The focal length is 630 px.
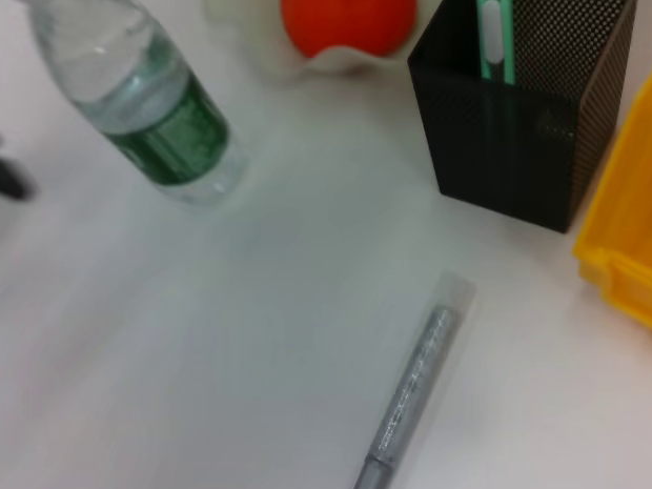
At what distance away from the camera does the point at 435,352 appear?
12.01 inches

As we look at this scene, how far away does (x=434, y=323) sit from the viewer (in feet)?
1.031

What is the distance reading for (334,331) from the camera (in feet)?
1.098

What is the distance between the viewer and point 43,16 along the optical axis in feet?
0.962

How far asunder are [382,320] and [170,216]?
15.7 cm

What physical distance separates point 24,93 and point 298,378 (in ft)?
1.104

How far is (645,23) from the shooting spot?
1.209ft

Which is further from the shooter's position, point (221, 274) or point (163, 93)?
point (221, 274)

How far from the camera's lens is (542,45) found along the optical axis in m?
0.315

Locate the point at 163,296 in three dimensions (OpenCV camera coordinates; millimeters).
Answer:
(-95, 30, 376)

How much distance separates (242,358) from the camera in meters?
0.343

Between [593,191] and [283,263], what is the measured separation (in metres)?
0.171

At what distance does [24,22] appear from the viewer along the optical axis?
1.798 feet

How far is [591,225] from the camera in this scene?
0.249m

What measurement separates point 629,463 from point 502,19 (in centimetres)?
20.0

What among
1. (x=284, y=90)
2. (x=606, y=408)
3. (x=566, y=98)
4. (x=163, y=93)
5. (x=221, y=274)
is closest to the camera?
(x=566, y=98)

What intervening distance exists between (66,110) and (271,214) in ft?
0.668

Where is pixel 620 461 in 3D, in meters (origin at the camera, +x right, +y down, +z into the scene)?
(0.126, 0.092, 0.272)

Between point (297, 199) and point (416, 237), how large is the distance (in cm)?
7.9

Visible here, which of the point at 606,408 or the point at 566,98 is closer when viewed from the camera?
the point at 566,98

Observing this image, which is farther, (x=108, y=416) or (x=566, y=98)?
(x=108, y=416)

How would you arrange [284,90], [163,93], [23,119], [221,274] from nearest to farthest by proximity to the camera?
[163,93] → [221,274] → [284,90] → [23,119]

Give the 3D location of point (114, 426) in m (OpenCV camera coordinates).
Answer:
(-0.114, 0.098, 0.347)
